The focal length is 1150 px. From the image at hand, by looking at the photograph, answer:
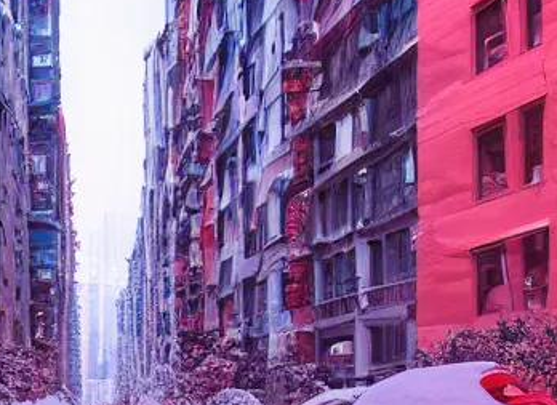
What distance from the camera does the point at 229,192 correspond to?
53.4m

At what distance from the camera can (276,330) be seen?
3232 centimetres

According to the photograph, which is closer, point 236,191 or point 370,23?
point 370,23

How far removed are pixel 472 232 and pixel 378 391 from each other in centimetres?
606

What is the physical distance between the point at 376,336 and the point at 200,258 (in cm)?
4425

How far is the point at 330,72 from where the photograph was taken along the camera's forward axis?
26.5 meters

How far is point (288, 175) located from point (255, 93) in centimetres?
1079

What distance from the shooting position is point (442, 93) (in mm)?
18232

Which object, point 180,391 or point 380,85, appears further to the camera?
point 180,391

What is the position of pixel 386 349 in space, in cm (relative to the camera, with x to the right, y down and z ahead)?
(195, 266, 2076)

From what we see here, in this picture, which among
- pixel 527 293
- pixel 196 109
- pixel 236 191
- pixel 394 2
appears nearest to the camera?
pixel 527 293

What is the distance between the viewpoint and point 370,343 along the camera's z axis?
21.6 meters

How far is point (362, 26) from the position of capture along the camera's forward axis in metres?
23.7

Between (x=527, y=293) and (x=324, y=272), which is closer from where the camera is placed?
(x=527, y=293)

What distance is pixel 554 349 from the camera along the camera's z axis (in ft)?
46.5

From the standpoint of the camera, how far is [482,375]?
1191 cm

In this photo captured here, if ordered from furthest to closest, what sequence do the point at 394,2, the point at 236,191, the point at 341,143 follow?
the point at 236,191 > the point at 341,143 > the point at 394,2

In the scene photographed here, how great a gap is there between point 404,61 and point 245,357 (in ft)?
67.1

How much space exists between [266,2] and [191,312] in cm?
3682

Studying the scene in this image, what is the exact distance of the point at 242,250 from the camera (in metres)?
45.5

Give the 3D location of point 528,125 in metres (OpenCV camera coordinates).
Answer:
(3.43, -1.05, 15.56)

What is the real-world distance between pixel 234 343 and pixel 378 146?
21.4m

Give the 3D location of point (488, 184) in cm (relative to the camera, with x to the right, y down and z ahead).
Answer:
(309, -26, 1673)
